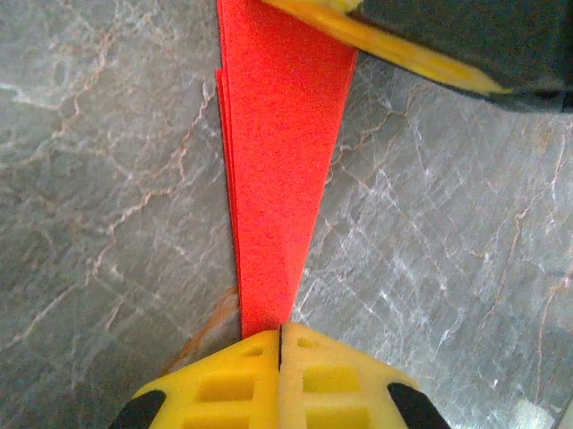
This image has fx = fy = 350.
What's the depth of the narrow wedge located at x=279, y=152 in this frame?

About 9.0 cm

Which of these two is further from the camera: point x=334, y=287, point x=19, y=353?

Point x=334, y=287

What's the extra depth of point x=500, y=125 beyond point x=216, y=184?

About 7.8 cm

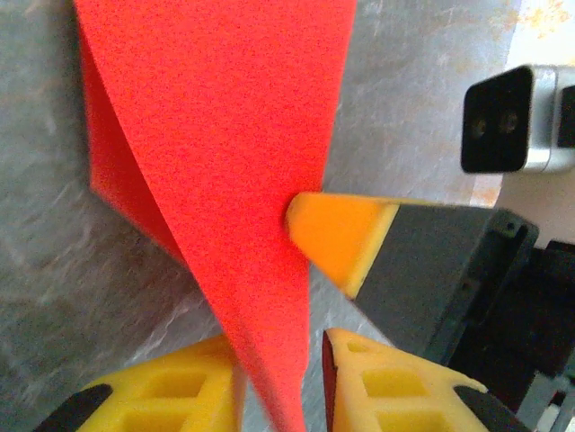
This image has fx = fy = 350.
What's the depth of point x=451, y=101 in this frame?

About 30.9 cm

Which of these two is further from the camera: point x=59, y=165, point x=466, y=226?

Point x=466, y=226

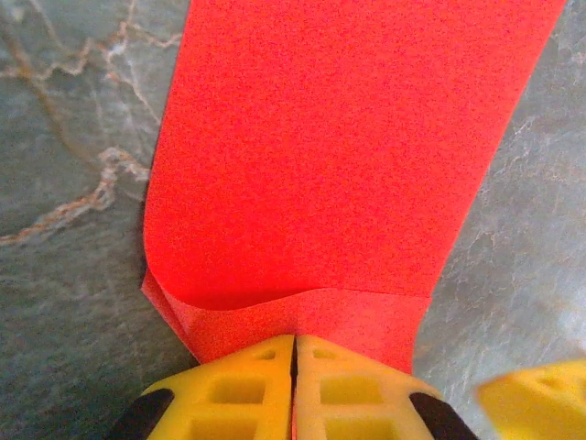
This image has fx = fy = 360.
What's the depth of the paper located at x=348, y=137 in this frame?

About 8.3 cm

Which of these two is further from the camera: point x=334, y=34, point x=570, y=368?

Point x=570, y=368

